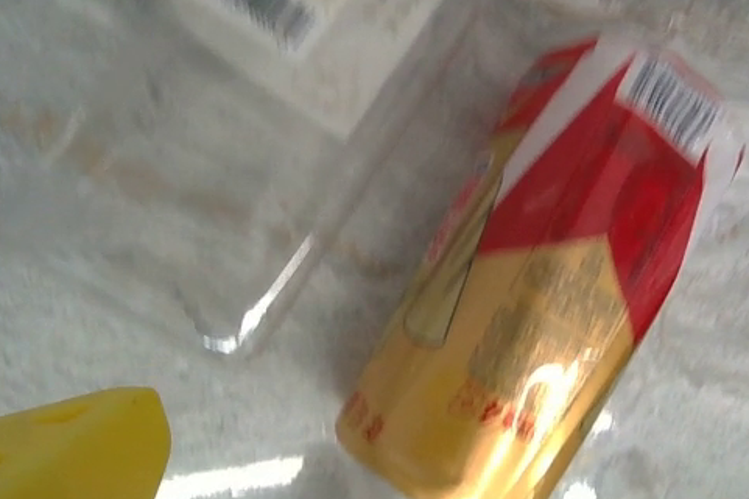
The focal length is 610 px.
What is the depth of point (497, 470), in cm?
15.2
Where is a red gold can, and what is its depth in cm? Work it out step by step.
Location: (555, 317)
Opposite edges: (443, 226), (640, 338)
Size in the image = √((640 − 443)² + (338 − 226)²) = 227 px
Physical size ≈ 6.4 cm
Depth = focal length × physical size ÷ size in the image = 610 × 6.4 ÷ 227 = 17.2 cm
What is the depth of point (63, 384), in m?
0.174
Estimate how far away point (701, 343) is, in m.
0.250
